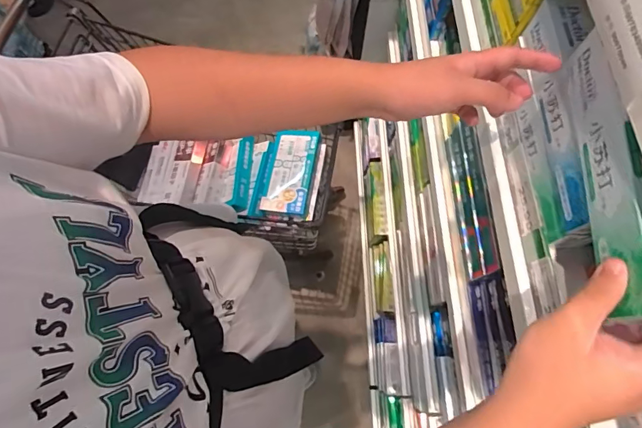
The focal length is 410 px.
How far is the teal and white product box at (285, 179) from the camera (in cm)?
100.9
